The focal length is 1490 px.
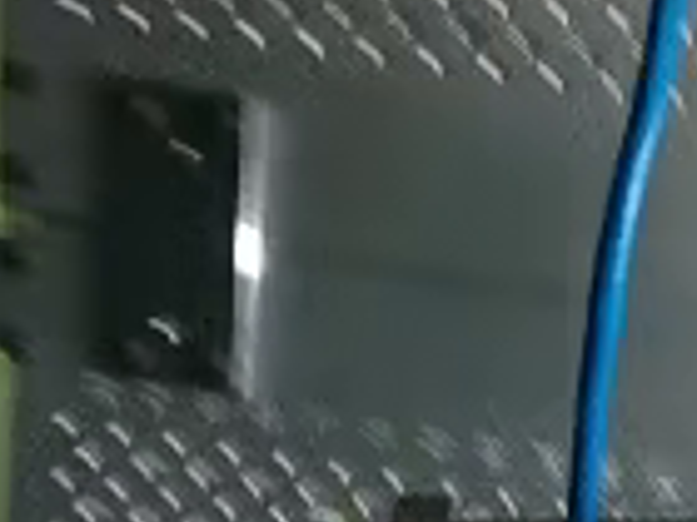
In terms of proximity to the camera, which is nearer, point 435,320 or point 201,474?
point 435,320

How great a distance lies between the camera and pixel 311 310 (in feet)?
1.700

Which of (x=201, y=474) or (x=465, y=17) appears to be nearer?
(x=465, y=17)

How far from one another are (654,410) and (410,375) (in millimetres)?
84

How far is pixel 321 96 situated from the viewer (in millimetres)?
507

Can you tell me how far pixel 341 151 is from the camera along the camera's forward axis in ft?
1.665

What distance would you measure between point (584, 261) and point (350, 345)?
0.086 metres

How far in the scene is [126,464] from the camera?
546mm

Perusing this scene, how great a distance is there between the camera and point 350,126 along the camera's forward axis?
505 mm

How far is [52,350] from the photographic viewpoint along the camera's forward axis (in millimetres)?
548

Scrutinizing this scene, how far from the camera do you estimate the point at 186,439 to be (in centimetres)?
53.8

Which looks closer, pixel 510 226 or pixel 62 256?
pixel 510 226

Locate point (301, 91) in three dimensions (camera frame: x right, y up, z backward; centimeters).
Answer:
(-1.5, 5.5, -50.9)

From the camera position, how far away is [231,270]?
1.710 ft

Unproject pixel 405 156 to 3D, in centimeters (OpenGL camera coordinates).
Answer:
(1.9, 3.4, -50.1)

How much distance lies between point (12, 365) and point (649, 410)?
0.226m

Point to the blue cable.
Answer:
[639,161]

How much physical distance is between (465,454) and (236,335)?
0.088 meters
